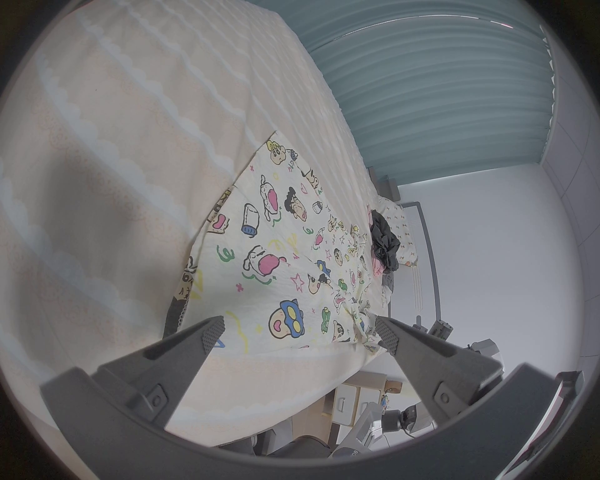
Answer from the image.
Estimate depth: the spot at pixel (426, 169).
1.43 m

is the spot at pixel (424, 259) further away than 1 m from cam
yes

Compute the norm of the vector from the spot at pixel (424, 259) to the spot at pixel (310, 118).
1.52 m

am i right that the spot at pixel (364, 369) is further from camera than the spot at pixel (203, 164)
yes

The spot at pixel (310, 118) farther than the spot at pixel (221, 263) by?
0.27 m

Find the depth of the spot at pixel (395, 226).
1.39 m

Report the point-to-point distance between the spot at pixel (426, 169) and the spot at pixel (364, 369).
2.18 m

